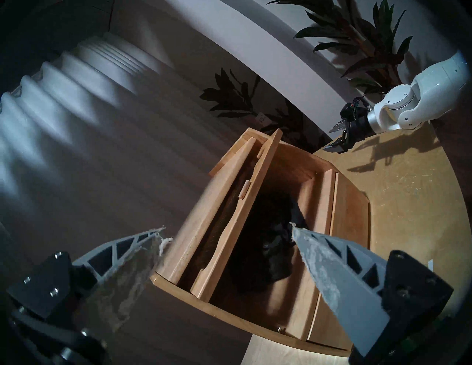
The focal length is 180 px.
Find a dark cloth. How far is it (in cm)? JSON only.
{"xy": [261, 256], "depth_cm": 37.7}
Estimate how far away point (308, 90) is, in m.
0.915
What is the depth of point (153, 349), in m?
0.706
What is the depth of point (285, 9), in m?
1.027
